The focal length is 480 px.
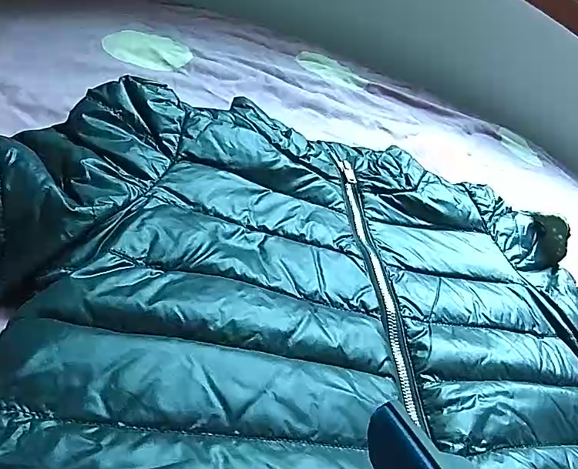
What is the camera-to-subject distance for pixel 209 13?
2.155ft

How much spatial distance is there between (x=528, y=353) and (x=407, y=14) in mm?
600

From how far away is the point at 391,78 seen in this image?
2.355 feet

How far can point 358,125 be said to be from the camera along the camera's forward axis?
0.538 m

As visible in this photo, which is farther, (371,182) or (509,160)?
(509,160)

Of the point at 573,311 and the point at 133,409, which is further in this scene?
the point at 573,311

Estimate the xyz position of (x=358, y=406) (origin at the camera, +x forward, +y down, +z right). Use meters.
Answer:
(0.220, 0.081, 0.036)

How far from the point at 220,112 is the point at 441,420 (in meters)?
0.274

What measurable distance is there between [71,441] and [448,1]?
805mm

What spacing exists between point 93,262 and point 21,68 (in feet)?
0.954

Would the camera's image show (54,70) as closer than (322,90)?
Yes

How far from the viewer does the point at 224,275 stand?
0.256m

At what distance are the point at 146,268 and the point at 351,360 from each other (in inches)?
4.66

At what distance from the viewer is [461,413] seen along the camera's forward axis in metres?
0.244

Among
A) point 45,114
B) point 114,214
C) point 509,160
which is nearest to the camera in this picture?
point 114,214

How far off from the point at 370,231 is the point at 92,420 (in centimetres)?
25.7

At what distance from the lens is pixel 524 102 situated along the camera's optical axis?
804 millimetres

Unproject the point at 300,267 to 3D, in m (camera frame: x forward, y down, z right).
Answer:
(0.292, 0.020, 0.007)

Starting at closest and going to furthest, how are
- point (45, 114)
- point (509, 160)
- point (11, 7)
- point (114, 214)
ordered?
point (114, 214) → point (45, 114) → point (11, 7) → point (509, 160)

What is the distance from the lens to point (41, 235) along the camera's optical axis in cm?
21.4

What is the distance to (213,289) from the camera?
23.7 cm

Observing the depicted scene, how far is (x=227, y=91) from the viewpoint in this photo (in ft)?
1.585

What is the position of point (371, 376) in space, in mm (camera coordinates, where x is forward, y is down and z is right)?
(247, 74, 46)
